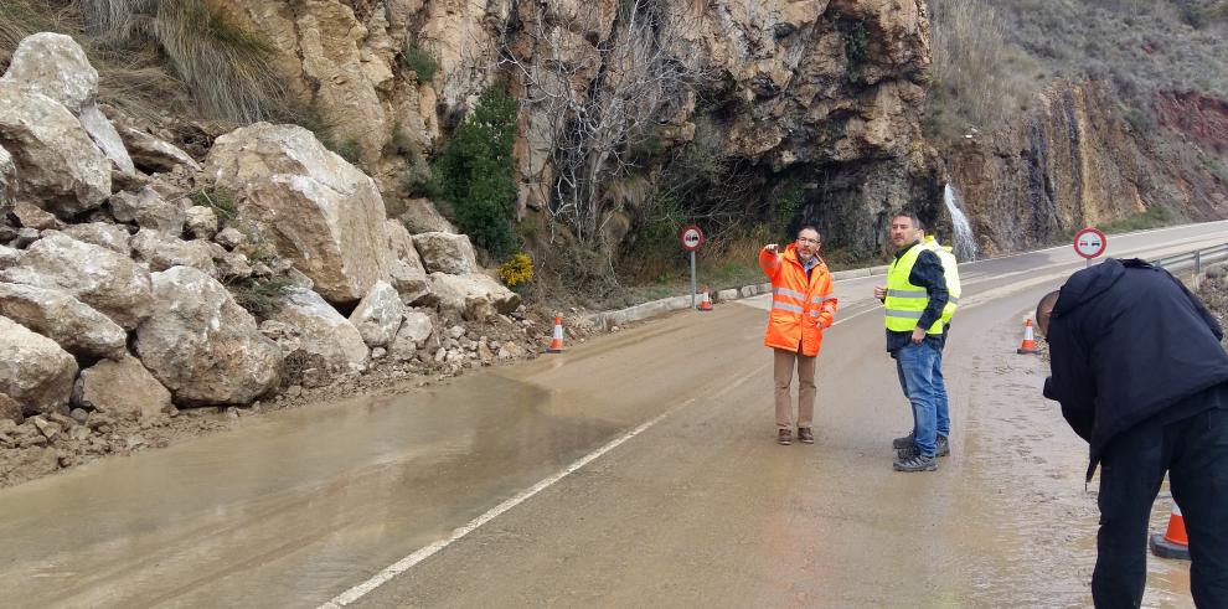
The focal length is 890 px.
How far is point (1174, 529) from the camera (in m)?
5.129
